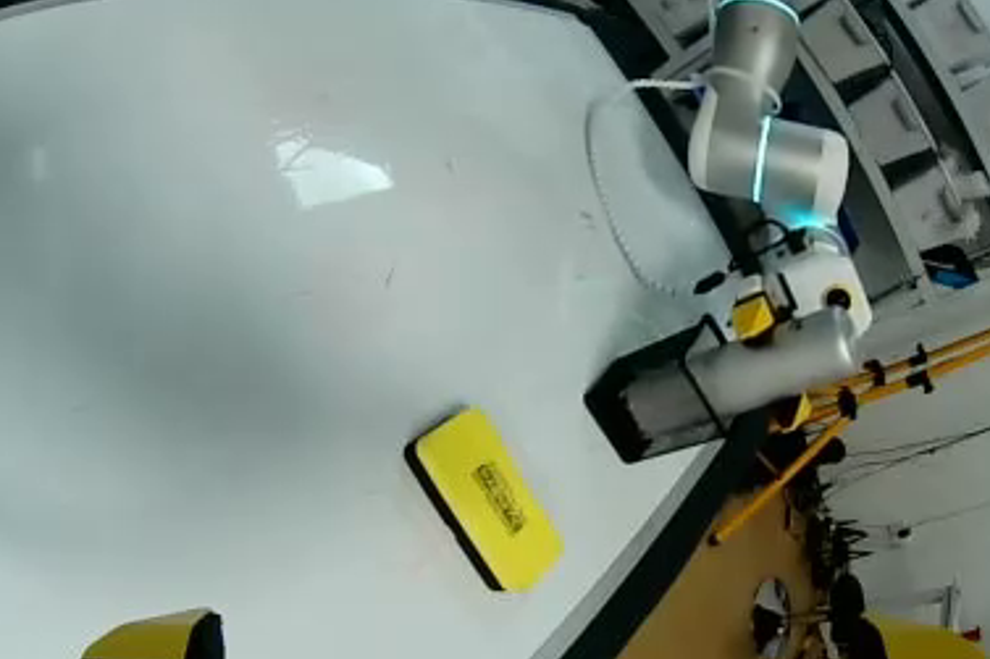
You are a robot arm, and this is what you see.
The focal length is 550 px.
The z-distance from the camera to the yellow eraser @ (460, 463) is 31.2 cm.
